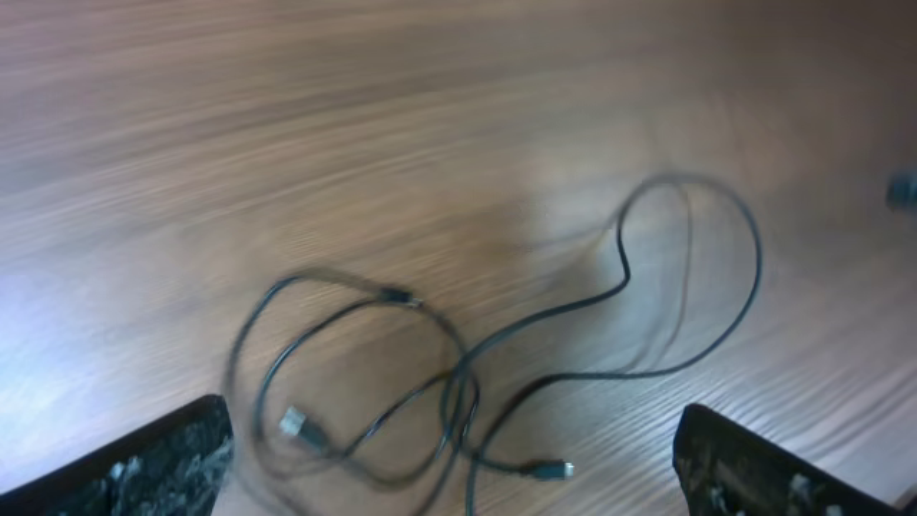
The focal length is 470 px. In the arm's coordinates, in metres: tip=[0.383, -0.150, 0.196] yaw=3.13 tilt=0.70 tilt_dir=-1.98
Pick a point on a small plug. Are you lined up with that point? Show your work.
Small plug: pixel (546, 470)
Spot straight below the gripper: (353, 368)
Offset right in the image: about 0.138 m
Offset up in the image: about -0.071 m
Image right, in the arm's axes = (cos(yaw), sin(yaw)) = (cos(3.13), sin(3.13)) = (-1.000, 0.012)
Image up, in the arm's axes = (-sin(yaw), cos(yaw)) = (-0.012, -1.000)
Move = offset right * image right + offset up * image up = 0.138 * (-1.000, 0.012) + (-0.071) * (-0.012, -1.000) = (-0.137, 0.073) m
Goal = tip + move = (0.383, -0.150) + (-0.137, 0.073) = (0.246, -0.077) m
Length of the move = sqrt((-0.137)^2 + 0.073^2) = 0.155 m
Lined up (within 0.02 m)? 0.155 >= 0.02, so no
